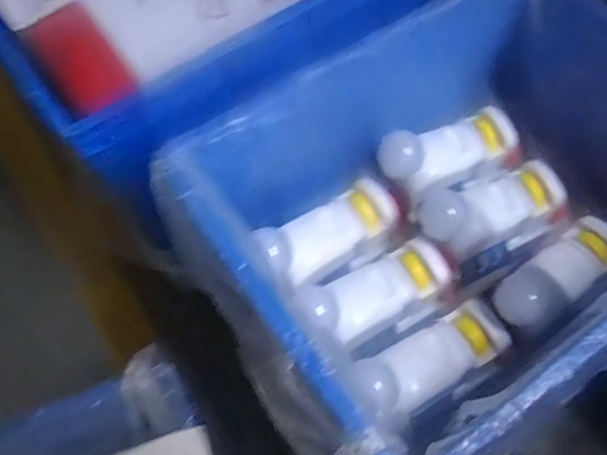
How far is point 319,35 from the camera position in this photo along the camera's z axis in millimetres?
670

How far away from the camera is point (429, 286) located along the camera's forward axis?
24.74 inches

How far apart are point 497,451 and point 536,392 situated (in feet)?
1.067

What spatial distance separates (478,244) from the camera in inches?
26.02

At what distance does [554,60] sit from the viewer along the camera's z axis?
672 mm

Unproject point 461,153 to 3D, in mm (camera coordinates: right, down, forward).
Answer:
(229, -104, 726)

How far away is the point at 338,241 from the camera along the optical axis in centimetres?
67.5

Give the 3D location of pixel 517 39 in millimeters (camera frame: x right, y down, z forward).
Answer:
(297, -254, 704)

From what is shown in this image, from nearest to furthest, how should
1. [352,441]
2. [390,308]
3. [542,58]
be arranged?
1. [352,441]
2. [390,308]
3. [542,58]

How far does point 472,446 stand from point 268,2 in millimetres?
578

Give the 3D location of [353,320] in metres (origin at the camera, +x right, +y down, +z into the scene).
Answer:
(0.063, 0.115, 0.603)

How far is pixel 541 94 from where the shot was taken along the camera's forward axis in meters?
0.710

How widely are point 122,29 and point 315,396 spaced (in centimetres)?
51.9

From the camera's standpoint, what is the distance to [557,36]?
25.75 inches

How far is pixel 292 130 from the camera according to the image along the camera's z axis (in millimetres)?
702

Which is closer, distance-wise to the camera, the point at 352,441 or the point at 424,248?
the point at 352,441

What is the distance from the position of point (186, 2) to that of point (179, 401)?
1.726 feet

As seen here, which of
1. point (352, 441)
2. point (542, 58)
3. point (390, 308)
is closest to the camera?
point (352, 441)

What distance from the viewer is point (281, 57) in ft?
2.207

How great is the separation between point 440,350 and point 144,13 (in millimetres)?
551

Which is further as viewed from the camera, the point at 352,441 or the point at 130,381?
the point at 130,381

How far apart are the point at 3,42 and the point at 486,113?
62.4 centimetres

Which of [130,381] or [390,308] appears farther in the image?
[130,381]
